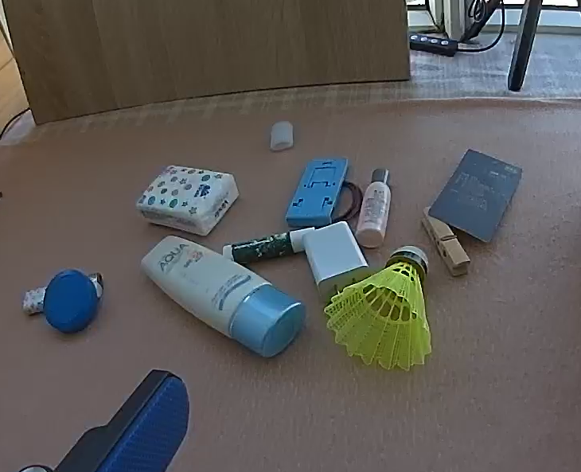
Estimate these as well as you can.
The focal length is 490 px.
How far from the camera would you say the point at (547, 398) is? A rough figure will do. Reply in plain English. The picture puts the point at (547, 398) at a depth of 9 in.
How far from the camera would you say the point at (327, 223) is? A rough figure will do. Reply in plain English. The picture puts the point at (327, 223) at a depth of 15 in.
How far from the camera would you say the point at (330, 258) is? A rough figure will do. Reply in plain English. The picture puts the point at (330, 258) at a depth of 13 in.
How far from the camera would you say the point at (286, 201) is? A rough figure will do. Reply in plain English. The picture puts the point at (286, 201) at a depth of 16 in.
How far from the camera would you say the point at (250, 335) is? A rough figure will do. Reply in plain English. The picture puts the point at (250, 335) at a depth of 12 in.
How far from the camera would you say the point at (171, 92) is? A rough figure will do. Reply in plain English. The picture puts the point at (171, 92) at a depth of 23 in.
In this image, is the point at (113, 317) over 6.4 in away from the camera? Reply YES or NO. YES
